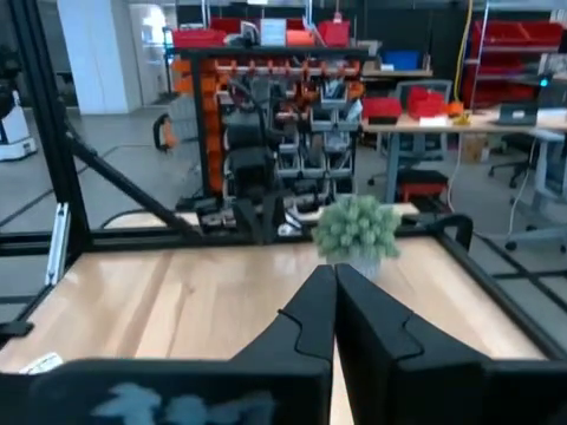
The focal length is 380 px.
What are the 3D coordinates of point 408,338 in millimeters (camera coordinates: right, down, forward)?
(21, 21, 62)

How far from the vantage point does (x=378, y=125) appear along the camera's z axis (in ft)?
7.231

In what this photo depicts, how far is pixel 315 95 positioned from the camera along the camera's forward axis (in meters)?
2.110

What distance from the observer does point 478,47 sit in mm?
3701

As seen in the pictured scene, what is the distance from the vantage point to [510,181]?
3.350 meters

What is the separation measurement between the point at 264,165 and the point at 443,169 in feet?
9.573

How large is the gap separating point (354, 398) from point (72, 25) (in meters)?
5.480

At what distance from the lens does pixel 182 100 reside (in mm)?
2528

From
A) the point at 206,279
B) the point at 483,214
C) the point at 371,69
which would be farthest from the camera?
the point at 371,69

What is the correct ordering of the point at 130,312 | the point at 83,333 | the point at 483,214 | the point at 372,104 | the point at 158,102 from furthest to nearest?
1. the point at 158,102
2. the point at 483,214
3. the point at 372,104
4. the point at 130,312
5. the point at 83,333

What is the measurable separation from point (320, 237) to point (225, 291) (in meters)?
0.179

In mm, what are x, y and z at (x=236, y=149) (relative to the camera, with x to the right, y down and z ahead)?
(-70, -95, 577)

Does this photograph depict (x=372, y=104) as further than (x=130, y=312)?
Yes

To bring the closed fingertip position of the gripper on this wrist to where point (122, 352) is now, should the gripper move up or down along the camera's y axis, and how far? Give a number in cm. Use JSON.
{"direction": "down", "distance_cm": 16.6}

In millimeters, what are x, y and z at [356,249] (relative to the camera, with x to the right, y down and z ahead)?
(110, 56, 573)

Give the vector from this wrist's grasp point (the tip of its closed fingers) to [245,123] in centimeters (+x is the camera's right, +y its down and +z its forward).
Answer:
(-7.1, -15.2, 46.4)

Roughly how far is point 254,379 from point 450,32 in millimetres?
4347

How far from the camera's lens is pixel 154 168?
3629 millimetres

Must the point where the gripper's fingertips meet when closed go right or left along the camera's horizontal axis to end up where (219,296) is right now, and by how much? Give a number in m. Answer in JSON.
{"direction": "left", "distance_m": 0.117}

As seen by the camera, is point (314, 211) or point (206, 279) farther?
point (314, 211)

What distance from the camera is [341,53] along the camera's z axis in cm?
201.2

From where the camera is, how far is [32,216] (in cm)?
278.5

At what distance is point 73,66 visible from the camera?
4.621 metres

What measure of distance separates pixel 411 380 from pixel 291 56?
7.099 ft

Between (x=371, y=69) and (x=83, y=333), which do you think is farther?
(x=371, y=69)

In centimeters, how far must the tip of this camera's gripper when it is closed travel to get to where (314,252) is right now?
63.4

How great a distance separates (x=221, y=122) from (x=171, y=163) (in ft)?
4.841
